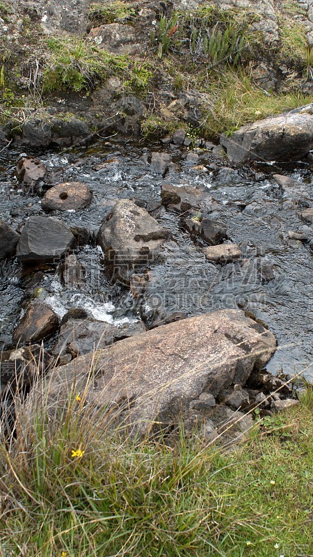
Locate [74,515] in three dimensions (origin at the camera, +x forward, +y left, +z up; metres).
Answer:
(2.29, 0.40, -1.15)

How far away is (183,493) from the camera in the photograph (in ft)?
8.20

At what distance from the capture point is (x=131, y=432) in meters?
2.78

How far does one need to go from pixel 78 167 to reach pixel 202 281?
3338mm

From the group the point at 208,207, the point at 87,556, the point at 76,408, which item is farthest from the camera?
the point at 208,207

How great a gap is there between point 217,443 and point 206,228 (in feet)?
11.8

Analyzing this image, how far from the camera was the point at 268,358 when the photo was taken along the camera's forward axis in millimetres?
4258

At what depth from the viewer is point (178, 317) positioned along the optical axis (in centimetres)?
476

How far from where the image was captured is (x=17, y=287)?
5293 mm

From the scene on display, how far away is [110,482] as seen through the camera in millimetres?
2426

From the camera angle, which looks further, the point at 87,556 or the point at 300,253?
the point at 300,253

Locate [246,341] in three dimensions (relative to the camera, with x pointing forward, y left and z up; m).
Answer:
(4.00, -0.77, -0.54)

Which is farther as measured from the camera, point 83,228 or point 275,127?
point 275,127

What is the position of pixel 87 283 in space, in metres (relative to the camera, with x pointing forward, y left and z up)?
(5.44, 0.79, -0.05)

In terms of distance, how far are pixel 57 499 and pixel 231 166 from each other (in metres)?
6.59

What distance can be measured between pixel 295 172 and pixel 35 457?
6.64m

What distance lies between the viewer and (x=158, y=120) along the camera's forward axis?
28.8 ft

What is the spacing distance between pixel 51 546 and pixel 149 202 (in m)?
5.11

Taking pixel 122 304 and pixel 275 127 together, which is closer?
pixel 122 304

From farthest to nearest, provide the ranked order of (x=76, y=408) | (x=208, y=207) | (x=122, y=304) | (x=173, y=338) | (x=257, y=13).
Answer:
(x=257, y=13), (x=208, y=207), (x=122, y=304), (x=173, y=338), (x=76, y=408)

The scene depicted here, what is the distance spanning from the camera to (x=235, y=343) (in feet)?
12.9

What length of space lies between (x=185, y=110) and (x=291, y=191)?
3.04 meters

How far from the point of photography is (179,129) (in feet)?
28.3
